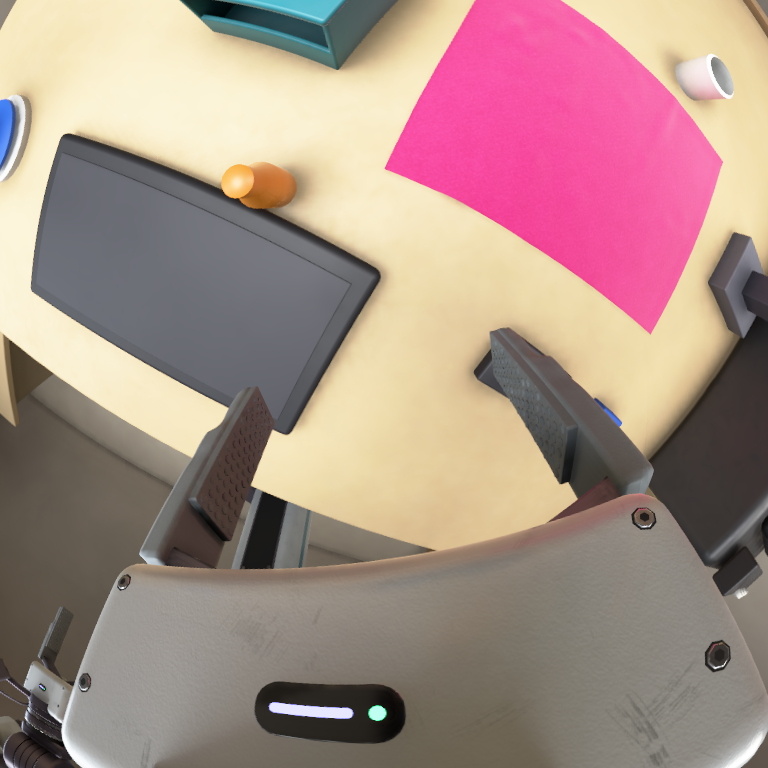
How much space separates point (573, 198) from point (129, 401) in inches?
21.57

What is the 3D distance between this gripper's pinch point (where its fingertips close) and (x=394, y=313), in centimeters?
17.2

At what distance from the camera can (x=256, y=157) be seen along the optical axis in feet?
0.749

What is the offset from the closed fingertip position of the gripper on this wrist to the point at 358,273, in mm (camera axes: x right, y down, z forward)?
(-17, -90, 121)

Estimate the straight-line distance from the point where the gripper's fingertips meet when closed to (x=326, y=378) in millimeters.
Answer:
197

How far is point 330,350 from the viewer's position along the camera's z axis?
30.0 cm

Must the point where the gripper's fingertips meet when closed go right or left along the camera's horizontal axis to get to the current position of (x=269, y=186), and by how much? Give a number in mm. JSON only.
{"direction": "left", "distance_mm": 73}

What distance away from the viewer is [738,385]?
29.9cm

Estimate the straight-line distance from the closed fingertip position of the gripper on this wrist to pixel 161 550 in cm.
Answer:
10.6

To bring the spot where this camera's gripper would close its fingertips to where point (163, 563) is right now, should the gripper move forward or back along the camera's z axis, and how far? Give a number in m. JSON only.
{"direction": "back", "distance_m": 0.080}

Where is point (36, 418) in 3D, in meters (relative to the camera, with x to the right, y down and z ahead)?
(-1.855, 0.184, 1.092)

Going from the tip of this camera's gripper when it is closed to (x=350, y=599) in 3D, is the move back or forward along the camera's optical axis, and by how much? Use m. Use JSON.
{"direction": "back", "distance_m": 0.106}

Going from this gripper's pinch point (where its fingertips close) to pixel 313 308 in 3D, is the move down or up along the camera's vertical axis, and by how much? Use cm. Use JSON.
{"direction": "up", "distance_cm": 6.3}

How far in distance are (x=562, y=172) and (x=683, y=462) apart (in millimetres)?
441

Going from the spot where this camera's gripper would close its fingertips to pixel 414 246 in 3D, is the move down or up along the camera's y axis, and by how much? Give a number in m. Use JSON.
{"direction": "up", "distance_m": 0.119}

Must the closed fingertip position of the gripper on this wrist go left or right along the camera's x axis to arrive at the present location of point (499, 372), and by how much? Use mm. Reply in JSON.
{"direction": "right", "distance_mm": 51}

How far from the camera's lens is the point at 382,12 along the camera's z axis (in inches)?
6.11

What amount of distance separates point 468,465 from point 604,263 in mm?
286

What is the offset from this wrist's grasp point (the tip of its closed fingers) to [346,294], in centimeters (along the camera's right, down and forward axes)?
(-2.8, -7.4, 12.9)

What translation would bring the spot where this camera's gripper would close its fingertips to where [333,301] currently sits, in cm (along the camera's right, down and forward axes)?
(-3.9, -6.8, 12.9)
